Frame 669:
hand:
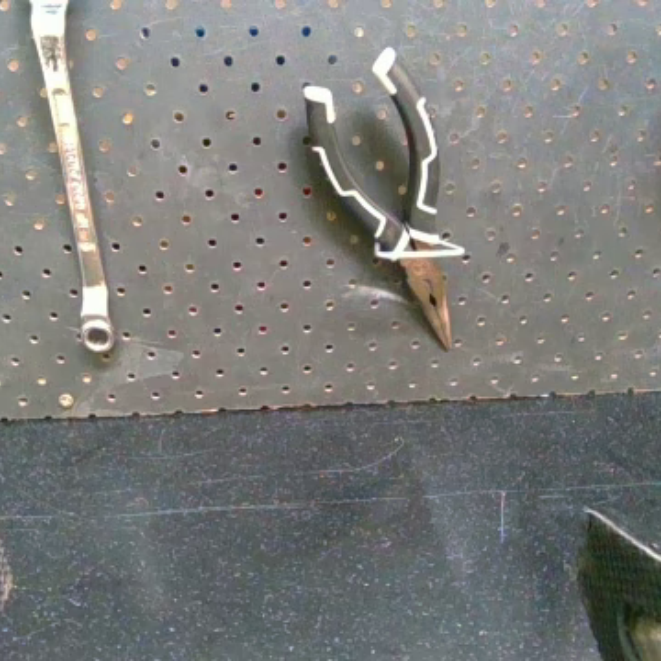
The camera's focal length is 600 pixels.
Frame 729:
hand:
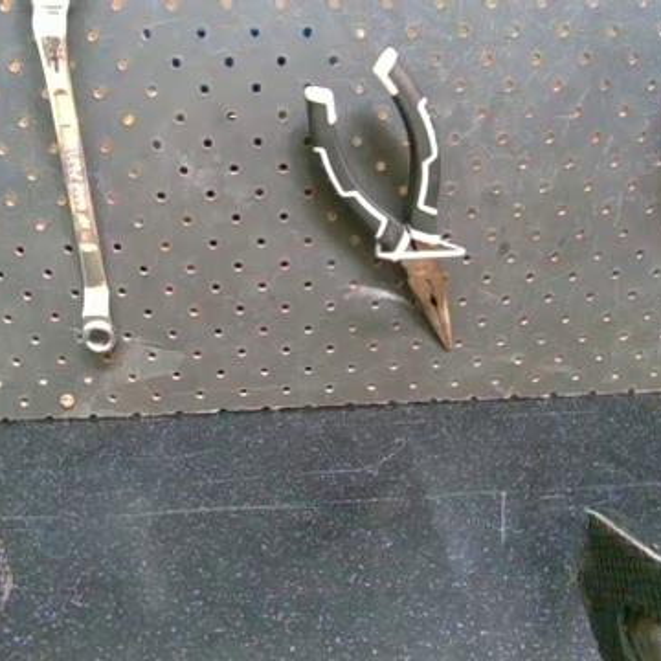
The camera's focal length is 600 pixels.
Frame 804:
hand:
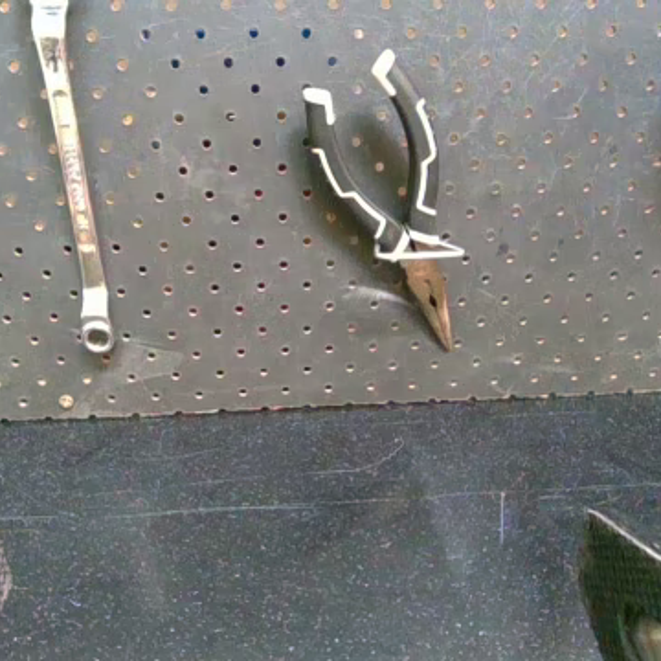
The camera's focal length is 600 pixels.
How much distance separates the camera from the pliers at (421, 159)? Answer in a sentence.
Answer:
The camera depth at the pliers at (421, 159) is 29.5 cm.
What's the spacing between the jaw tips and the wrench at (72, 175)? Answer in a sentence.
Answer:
Measured at the fingertips, my distance to the wrench at (72, 175) is 25.3 cm.
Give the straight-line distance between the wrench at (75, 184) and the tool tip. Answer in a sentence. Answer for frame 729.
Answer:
From the end effector fingertips to the wrench at (75, 184) it is 25.2 cm.
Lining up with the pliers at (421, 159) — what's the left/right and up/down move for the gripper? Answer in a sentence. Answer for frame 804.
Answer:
Aiming the tool tip at the pliers at (421, 159) without moving forward requires 5.6 cm right and 1.9 cm up.
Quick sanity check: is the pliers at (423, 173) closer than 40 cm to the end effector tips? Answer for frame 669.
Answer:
Yes
